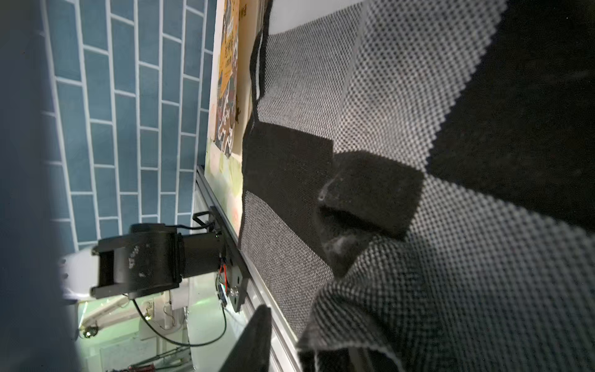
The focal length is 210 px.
[request] Check whether the distance from the camera to the spot at 464,171 is below 12 cm. Answer yes or no.
[reply] yes
[request] What's the depth to the spot at 113,288?
[reply] 25.4 cm
[request] distance the spot at 80,98 and the spot at 66,140
[reply] 8.8 cm
[request] Of the spot at 80,98 and the spot at 287,143, which one is farther from the camera?
[reply] the spot at 80,98
[request] I want to know how far the spot at 66,140 is from the camera.
[reply] 42.7 cm
[request] From the camera, how far is the spot at 104,220?
[reply] 50.8 cm
[request] The spot at 111,105 is how far from the camera?
[reply] 44.3 cm
